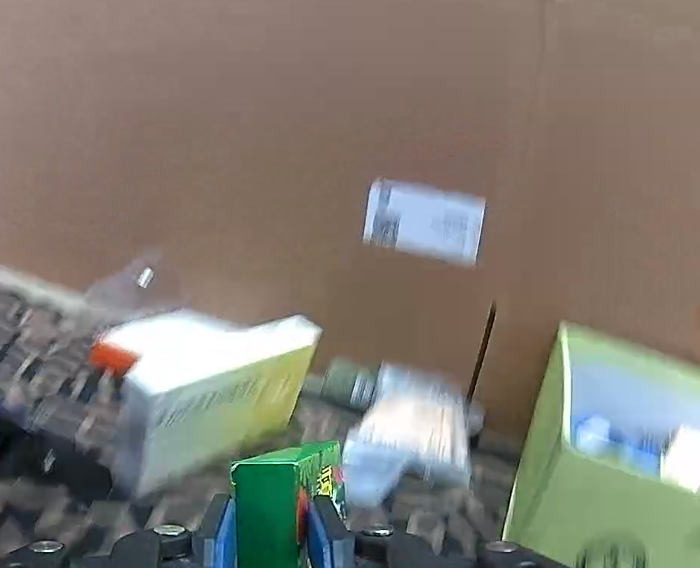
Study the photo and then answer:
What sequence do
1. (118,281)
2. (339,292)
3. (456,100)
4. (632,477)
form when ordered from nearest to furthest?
1. (632,477)
2. (456,100)
3. (339,292)
4. (118,281)

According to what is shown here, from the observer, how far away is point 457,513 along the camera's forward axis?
32.3cm

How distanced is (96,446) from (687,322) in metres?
0.39

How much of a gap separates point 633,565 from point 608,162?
0.24 m

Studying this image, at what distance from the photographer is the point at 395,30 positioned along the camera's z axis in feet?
1.18

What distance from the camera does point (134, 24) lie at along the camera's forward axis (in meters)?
0.43

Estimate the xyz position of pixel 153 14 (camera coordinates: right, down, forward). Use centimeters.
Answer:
(-15.6, -23.6, 42.2)

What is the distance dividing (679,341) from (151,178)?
0.42 meters

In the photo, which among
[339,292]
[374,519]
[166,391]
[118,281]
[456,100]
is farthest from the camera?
[118,281]

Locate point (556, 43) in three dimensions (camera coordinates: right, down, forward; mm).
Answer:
(136, -158, 326)

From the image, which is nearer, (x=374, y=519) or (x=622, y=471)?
(x=622, y=471)

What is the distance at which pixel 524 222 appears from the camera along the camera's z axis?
0.36 metres

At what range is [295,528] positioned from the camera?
0.389ft

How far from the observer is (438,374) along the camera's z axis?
0.40 metres

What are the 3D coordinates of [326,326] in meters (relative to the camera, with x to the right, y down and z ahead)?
(-0.018, 0.031, 0.423)

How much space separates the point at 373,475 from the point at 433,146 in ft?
0.71

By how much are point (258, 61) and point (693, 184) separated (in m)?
0.31

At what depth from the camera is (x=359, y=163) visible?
0.39 m

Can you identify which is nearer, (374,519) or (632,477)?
(632,477)

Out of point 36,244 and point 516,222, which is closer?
point 516,222

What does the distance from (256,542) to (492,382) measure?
0.970ft

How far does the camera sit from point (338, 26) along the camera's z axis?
373 millimetres

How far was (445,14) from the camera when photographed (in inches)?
13.63
